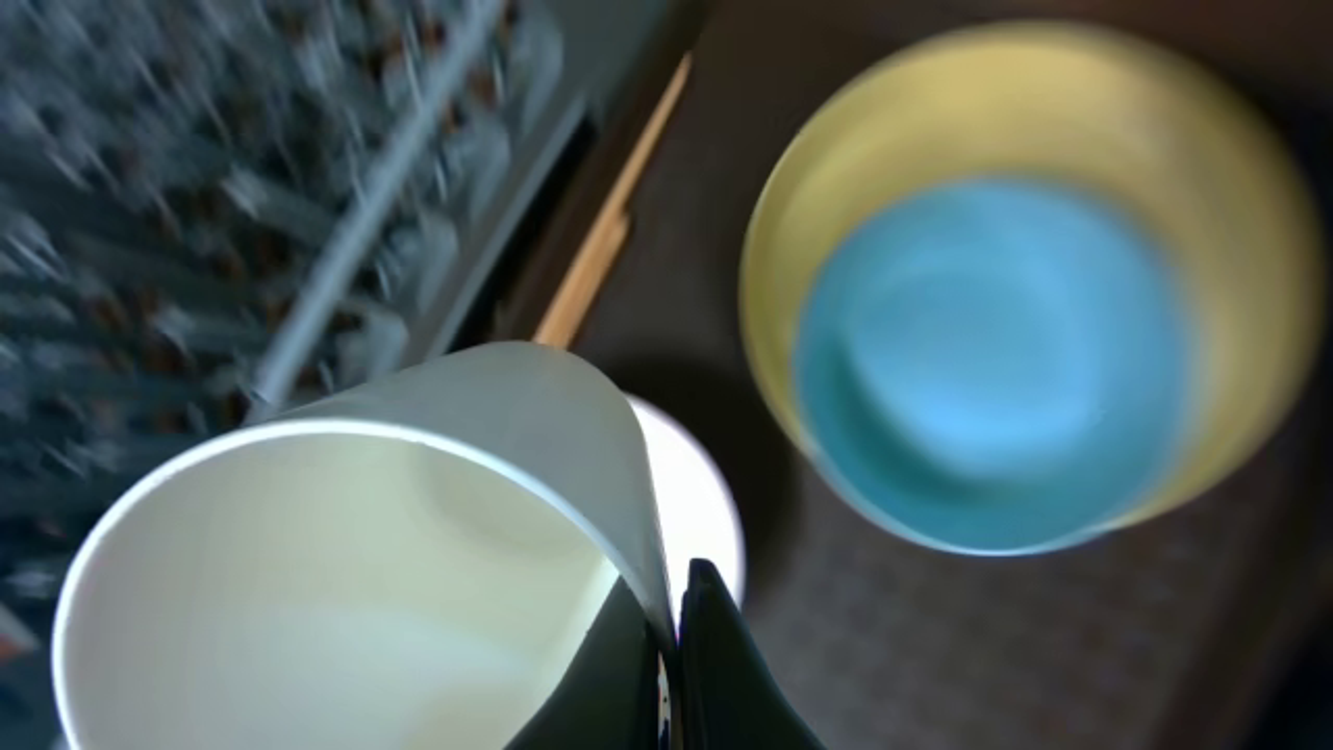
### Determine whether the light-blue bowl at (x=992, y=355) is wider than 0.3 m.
No.

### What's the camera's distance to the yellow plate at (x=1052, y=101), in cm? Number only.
24.9

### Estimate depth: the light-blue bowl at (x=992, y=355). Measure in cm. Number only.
25.4

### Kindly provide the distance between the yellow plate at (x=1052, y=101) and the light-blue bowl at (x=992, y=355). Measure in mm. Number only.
97

